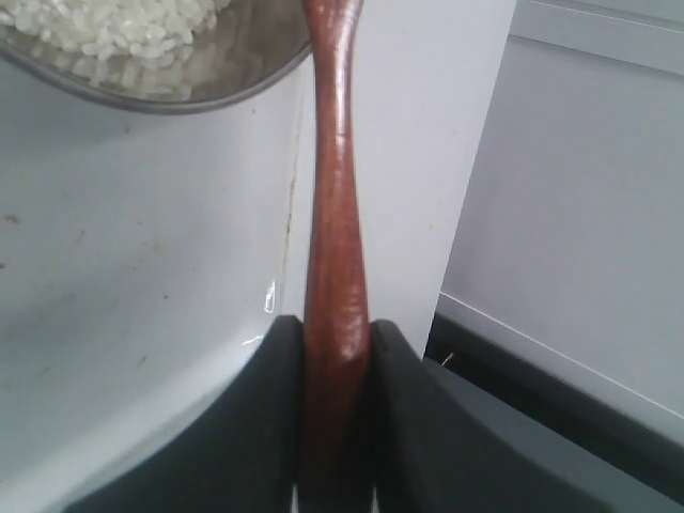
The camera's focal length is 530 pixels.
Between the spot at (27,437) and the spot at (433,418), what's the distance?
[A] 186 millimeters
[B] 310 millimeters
[A] 186 millimeters
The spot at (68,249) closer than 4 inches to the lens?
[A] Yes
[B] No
[B] No
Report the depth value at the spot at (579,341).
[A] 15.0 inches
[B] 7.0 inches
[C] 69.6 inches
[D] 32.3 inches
[D] 32.3 inches
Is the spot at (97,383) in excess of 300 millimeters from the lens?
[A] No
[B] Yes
[A] No
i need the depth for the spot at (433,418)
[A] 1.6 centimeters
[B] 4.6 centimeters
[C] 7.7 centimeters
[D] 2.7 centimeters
[C] 7.7 centimeters
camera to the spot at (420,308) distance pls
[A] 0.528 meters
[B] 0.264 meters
[A] 0.528 meters
